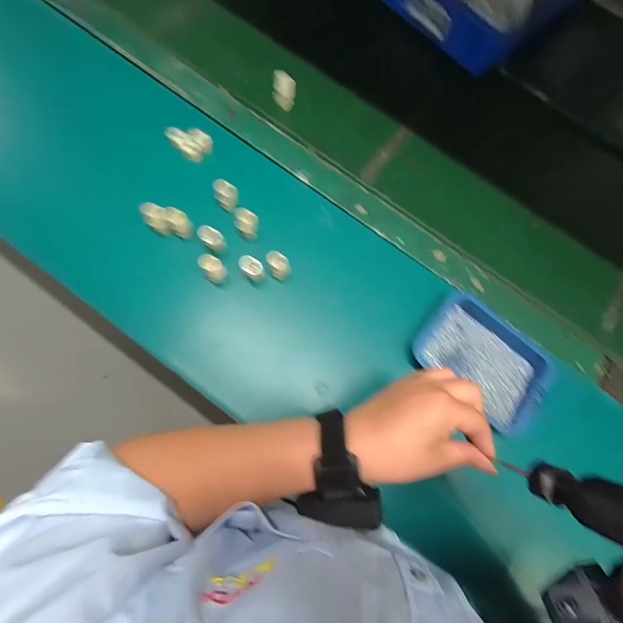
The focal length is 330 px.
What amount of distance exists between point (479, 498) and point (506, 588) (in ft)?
0.277

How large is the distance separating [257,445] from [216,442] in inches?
1.37

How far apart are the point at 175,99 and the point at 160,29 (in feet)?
0.377

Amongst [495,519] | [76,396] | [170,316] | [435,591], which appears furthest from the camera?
[76,396]

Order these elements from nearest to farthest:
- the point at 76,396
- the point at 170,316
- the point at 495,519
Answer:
the point at 495,519 → the point at 170,316 → the point at 76,396

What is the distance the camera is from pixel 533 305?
46.7 cm

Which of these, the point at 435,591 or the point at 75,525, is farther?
the point at 435,591

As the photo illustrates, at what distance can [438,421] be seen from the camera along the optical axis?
246 millimetres

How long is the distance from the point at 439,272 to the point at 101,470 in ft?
1.418

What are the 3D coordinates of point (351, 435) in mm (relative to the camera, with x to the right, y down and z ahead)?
(31, 96, 255)

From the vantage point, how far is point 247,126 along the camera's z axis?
48.9 cm

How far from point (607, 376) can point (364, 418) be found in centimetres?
40.7

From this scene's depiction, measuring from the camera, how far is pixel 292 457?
269 millimetres

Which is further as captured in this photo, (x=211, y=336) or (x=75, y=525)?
(x=211, y=336)

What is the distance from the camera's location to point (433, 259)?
0.467 metres

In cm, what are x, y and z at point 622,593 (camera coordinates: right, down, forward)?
(19.0, 17.3, 20.1)

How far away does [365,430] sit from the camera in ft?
0.832

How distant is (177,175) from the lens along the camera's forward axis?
55.9 centimetres

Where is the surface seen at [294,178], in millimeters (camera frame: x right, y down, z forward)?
(-24, -190, 472)

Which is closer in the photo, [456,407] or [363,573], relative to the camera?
[363,573]

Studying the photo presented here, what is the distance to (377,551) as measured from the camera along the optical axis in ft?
0.779

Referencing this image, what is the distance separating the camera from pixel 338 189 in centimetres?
47.9

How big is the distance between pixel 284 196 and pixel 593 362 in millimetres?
486
